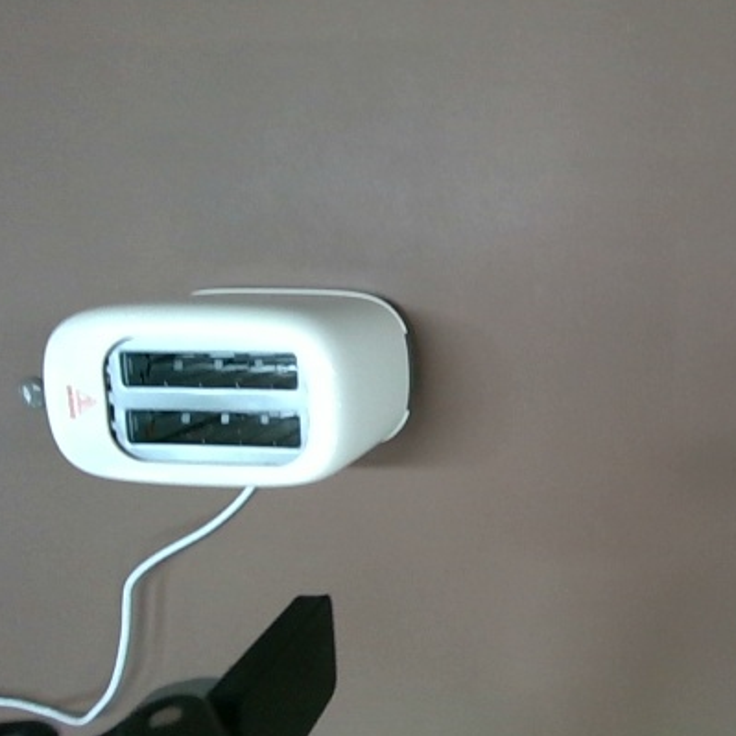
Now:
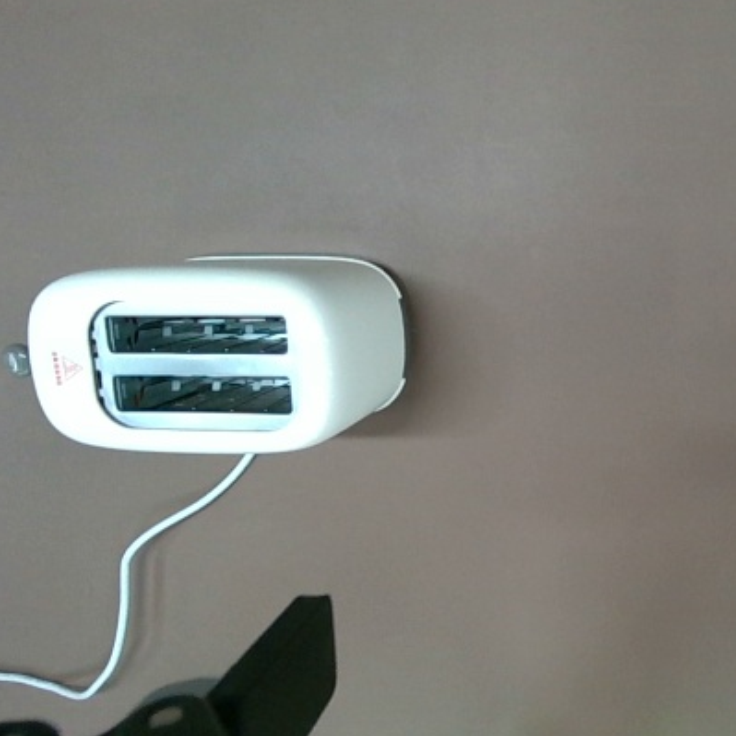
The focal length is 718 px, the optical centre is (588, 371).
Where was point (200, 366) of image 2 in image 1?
[211, 400]
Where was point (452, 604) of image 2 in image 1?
[451, 632]
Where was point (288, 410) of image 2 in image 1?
[297, 444]
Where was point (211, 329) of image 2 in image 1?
[221, 362]
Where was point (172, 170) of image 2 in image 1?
[184, 204]
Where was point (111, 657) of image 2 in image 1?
[111, 682]
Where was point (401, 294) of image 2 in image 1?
[406, 328]
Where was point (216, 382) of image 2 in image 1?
[225, 415]
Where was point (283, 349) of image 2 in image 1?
[292, 384]
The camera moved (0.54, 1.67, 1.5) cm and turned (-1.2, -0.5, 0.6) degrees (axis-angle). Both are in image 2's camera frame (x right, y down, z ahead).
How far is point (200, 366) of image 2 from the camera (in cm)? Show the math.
Match in image 1: (211, 400)
Lens distortion: small
Corrected for the turn = (211, 400) rotated by (1.2, 0.5, -0.6) degrees = (219, 389)
Shift in y = 389 - 366 = 23 px
Pixels from centre = 389 - 371 = 18 px
Depth = (focal length * move down - pixels from centre * move ahead) / shift = (718 * 1.67 - 18 * 1.5) / 23 = (1199.06 - 27) / 23 = 1172.06 / 23 = 51.0 cm
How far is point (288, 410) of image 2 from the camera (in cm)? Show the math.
Match in image 1: (297, 444)
Lens distortion: small
Corrected for the turn = (297, 444) rotated by (1.2, 0.5, -0.6) degrees = (306, 432)
Shift in y = 432 - 410 = 22 px
Pixels from centre = 432 - 371 = 61 px
Depth = (focal length * move down - pixels from centre * move ahead) / shift = (718 * 1.67 - 61 * 1.5) / 22 = (1199.06 - 91.5) / 22 = 1107.56 / 22 = 50.3 cm
